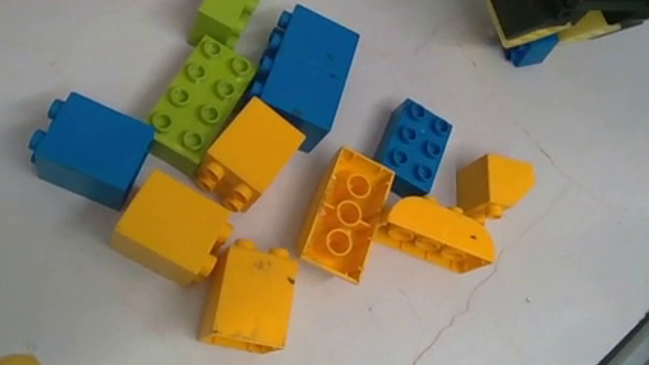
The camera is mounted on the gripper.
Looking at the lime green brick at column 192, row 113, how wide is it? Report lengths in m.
0.031 metres

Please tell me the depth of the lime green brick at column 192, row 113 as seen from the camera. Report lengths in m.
0.282 metres

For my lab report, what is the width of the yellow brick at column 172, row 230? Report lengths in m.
0.040 metres

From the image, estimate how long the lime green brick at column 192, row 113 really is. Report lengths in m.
0.065 metres

